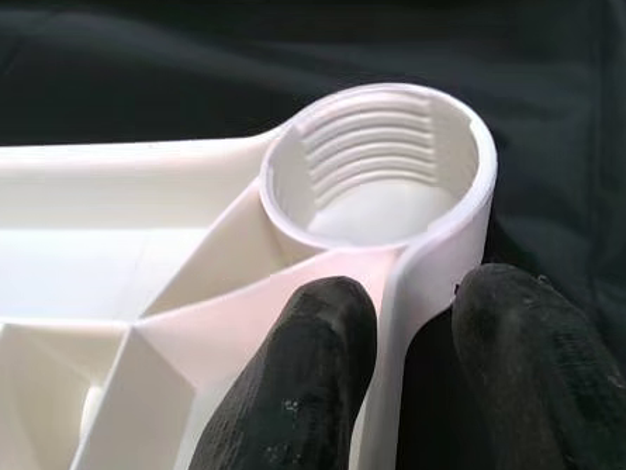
camera to point x=169, y=451 distance pls
Measure in mm.
137 mm
between point x=379, y=58 and the threaded socket at x=374, y=183 which is further from camera
point x=379, y=58
Tell me how far into the scene point x=522, y=107 sits, measured from the camera. Measure in mm.
200 mm
Of point x=415, y=110 and point x=151, y=66, which has the smaller depth?
point x=415, y=110
Is point x=542, y=183 more distant from the camera than 92 mm? Answer yes or no.
yes
